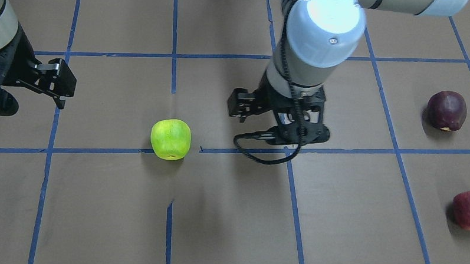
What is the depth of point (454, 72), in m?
0.987
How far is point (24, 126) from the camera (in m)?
0.865
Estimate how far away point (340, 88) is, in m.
0.948
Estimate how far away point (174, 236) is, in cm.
76.8
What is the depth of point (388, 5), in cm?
50.4
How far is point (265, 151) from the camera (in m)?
0.861
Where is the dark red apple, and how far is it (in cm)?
(448, 112), 85.9 cm
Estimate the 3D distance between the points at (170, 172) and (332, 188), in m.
0.329
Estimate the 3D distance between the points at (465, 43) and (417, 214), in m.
0.489
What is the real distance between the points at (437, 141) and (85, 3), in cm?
88.7
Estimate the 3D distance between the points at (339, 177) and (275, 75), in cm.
26.7
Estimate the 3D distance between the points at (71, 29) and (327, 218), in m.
0.716
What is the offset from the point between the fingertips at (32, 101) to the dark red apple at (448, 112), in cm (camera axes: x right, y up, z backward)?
77.3, -3.0, -23.2
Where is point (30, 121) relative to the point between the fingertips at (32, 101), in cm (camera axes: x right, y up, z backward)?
-10.5, -4.9, -24.3
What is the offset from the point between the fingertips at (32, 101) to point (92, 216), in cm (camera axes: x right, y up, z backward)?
5.0, -22.3, -15.2
